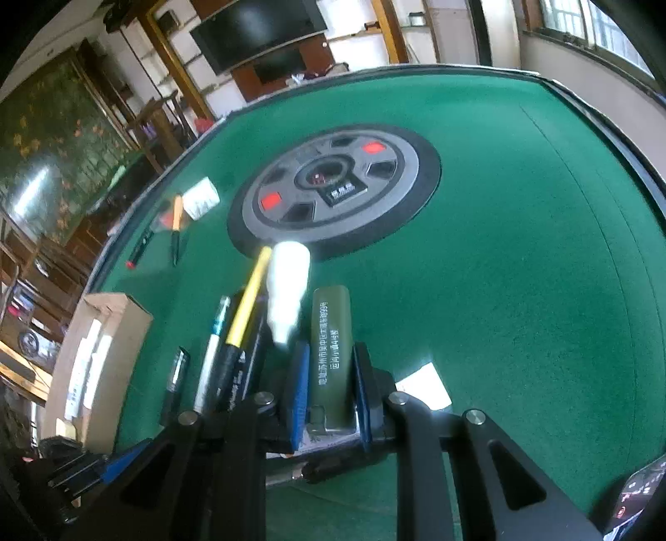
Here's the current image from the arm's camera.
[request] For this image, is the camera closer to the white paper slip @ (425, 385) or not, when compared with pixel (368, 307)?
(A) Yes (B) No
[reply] (A) Yes
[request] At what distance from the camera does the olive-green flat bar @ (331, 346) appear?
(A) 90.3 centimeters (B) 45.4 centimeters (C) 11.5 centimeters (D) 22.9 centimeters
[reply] (C) 11.5 centimeters
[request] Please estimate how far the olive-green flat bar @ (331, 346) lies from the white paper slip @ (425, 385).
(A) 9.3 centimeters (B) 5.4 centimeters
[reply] (B) 5.4 centimeters
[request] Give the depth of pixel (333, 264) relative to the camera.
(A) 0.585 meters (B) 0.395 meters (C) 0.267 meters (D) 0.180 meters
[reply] (D) 0.180 meters
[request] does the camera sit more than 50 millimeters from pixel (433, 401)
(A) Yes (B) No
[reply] (A) Yes
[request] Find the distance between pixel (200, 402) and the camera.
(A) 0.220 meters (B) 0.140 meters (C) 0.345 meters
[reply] (B) 0.140 meters
